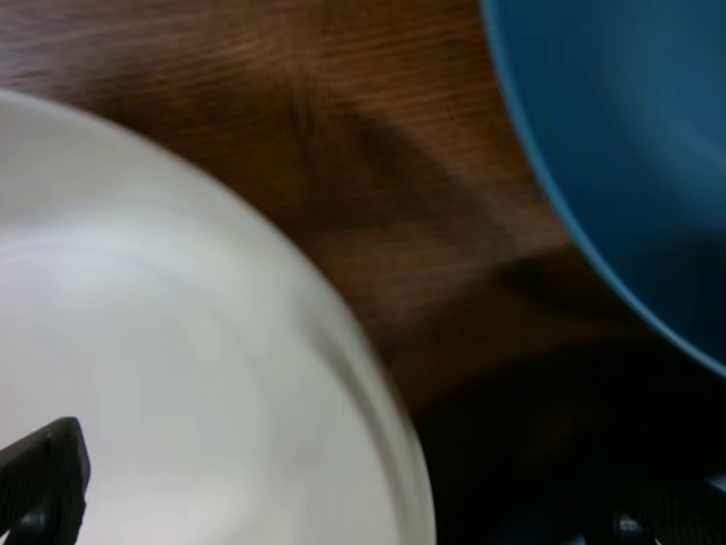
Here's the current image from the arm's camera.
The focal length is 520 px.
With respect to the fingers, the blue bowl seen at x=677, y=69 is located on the right.
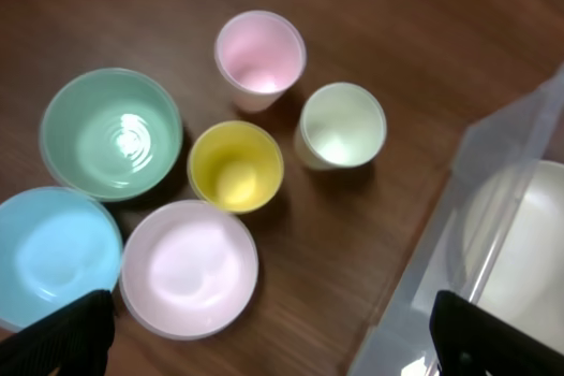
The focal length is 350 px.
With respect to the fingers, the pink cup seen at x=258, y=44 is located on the left.
